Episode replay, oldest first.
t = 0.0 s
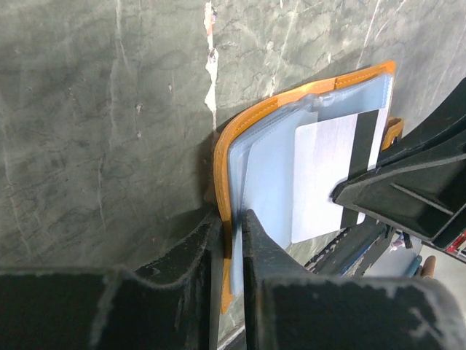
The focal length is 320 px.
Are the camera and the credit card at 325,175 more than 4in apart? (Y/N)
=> Y
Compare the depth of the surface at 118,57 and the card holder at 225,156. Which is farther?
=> card holder at 225,156
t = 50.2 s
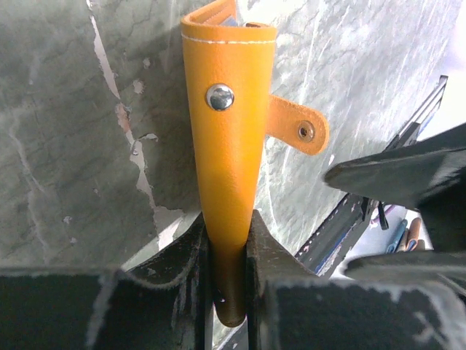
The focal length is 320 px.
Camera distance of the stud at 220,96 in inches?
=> 3
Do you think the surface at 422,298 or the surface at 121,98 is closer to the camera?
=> surface at 422,298
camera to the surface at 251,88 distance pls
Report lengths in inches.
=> 3
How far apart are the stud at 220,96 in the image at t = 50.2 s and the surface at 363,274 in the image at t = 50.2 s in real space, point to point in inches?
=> 4
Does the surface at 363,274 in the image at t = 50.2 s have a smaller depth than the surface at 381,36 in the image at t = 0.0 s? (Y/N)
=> Y
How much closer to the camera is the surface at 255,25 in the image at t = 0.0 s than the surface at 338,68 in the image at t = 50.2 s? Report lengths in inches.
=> 4
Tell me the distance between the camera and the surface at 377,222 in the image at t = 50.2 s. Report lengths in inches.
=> 21
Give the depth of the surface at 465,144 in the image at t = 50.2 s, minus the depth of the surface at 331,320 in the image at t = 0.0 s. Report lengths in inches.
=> 4
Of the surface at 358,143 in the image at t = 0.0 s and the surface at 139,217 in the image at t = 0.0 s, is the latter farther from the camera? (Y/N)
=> N
